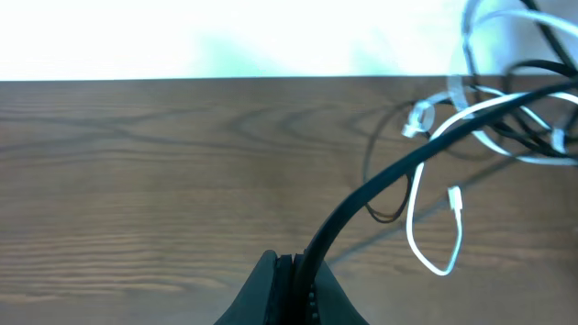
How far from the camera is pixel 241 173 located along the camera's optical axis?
0.479 m

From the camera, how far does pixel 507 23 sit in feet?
1.517

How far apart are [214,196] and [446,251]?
36.6 centimetres

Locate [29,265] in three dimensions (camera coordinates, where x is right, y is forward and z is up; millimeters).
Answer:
(-358, 412, -143)

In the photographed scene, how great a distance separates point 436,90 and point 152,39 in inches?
19.81

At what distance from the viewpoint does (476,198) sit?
484 mm

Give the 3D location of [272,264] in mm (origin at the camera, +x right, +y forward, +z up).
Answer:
(-5, 81, -28)

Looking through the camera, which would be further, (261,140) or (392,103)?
(392,103)

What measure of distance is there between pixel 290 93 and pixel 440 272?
0.379 m

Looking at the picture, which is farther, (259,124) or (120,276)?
(259,124)

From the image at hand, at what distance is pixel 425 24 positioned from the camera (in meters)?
0.455

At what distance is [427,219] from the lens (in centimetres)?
46.6

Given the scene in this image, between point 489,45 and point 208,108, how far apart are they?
499mm

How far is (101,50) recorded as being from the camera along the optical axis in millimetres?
470

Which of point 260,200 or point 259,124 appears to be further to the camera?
point 259,124

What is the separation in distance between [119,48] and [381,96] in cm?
44.9

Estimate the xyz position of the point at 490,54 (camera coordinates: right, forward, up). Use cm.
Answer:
(36.3, 52.8, 19.4)

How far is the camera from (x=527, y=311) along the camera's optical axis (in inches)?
16.63

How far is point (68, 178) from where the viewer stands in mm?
462

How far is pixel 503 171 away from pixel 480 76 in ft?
0.652

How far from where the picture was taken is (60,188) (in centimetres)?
45.5
